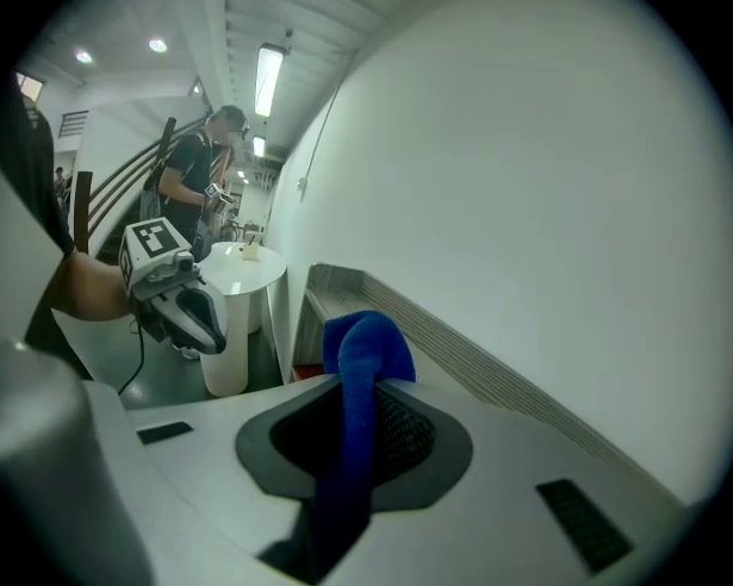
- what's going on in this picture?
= a gripper holds a blue cloth near a wood-grain ledge along a white wall, while a person stands by a round white table in the background.
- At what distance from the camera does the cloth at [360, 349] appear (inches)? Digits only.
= 4.2
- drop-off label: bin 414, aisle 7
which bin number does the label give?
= bin 414
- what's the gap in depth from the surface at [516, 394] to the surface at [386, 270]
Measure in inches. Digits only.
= 8.6
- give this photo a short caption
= gripper holding a blue cloth by a white wall
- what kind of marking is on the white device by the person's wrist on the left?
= a black and white square tag
